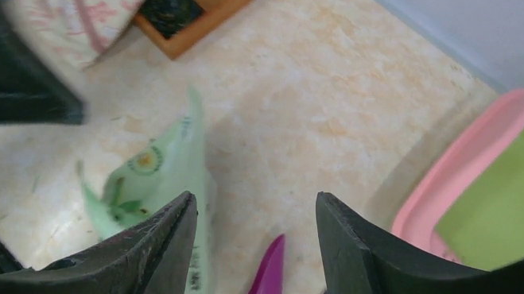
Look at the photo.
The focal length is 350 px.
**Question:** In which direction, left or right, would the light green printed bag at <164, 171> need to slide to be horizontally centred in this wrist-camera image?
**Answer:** right

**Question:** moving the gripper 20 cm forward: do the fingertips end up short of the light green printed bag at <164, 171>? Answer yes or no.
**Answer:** no

